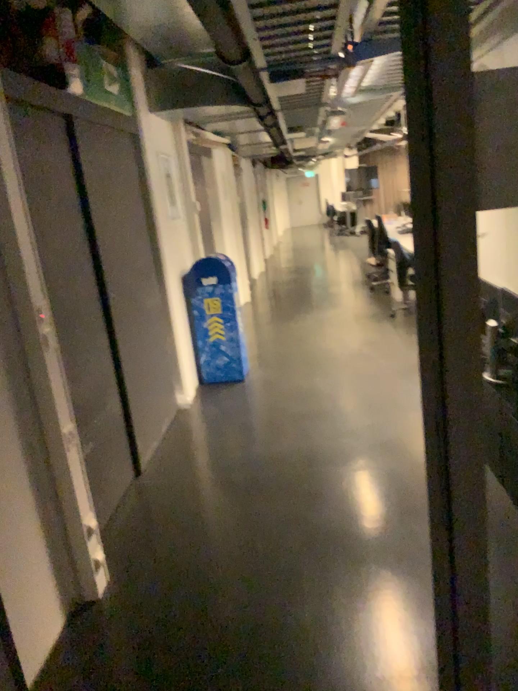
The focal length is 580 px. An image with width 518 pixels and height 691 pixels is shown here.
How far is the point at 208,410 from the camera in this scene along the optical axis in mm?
4328

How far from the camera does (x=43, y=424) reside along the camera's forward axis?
84.7 inches

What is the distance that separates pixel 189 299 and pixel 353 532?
2.75m

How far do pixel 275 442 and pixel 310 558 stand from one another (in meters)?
1.22

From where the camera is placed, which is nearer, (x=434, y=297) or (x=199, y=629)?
(x=434, y=297)

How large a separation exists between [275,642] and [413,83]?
1846 mm

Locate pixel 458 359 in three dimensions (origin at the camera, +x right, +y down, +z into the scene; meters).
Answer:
(0.34, 0.04, 0.96)

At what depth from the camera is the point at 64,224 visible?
273 cm

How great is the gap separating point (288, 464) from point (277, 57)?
2109 millimetres

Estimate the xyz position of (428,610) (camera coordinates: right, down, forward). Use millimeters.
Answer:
(608, 966, 2051)

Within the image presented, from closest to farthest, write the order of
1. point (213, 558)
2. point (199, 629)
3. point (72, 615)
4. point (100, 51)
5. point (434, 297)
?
1. point (434, 297)
2. point (199, 629)
3. point (72, 615)
4. point (213, 558)
5. point (100, 51)

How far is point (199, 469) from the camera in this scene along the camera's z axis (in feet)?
11.1

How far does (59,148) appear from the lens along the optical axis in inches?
109

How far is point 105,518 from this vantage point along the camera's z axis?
9.30ft

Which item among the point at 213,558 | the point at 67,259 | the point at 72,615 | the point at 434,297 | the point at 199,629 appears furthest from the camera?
the point at 67,259

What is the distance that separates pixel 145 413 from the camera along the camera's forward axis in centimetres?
356

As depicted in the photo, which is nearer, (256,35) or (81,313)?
(256,35)

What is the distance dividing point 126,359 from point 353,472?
4.70 feet

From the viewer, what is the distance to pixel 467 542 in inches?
41.2

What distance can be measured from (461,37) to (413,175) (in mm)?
206

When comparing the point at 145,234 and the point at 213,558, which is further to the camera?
the point at 145,234

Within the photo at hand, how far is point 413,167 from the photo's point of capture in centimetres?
94

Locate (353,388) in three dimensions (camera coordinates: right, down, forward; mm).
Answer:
(713, 378, 4301)
